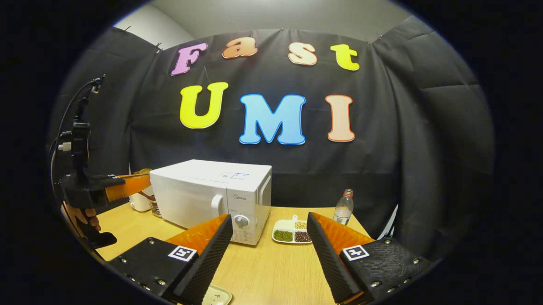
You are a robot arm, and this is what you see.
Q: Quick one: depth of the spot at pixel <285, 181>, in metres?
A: 0.759
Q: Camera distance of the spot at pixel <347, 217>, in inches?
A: 15.7
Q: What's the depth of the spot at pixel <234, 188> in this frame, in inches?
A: 14.0
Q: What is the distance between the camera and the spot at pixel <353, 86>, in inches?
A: 27.7
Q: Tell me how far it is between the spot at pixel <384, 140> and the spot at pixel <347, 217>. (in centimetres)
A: 56.4
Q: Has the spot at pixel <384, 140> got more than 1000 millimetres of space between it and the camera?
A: no
